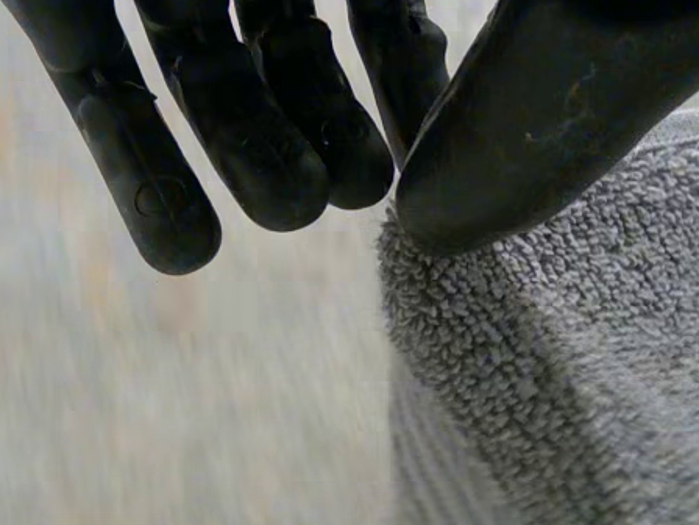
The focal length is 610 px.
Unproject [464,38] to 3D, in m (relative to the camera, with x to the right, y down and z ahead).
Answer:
(0.117, -0.228, 0.619)

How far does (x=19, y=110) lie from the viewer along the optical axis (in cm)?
49.3

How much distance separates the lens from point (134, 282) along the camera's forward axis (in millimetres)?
481

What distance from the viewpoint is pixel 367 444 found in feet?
1.613

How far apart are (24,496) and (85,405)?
70mm

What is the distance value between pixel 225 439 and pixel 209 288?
119 millimetres

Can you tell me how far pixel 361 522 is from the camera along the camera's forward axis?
475mm

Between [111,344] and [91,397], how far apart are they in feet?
0.134

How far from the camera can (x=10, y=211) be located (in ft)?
1.548

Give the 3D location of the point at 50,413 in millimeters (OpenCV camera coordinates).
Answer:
(-216, 109, 443)

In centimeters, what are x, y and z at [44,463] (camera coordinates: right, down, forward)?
(-21.6, 14.2, 43.5)

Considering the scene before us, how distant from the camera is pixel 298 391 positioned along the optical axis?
0.489 metres

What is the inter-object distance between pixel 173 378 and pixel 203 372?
0.022 metres

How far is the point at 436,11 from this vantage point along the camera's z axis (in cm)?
62.2

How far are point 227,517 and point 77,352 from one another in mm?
166

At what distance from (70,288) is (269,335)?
0.509ft

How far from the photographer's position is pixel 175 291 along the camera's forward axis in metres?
0.486

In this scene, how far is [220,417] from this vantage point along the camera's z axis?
470 millimetres
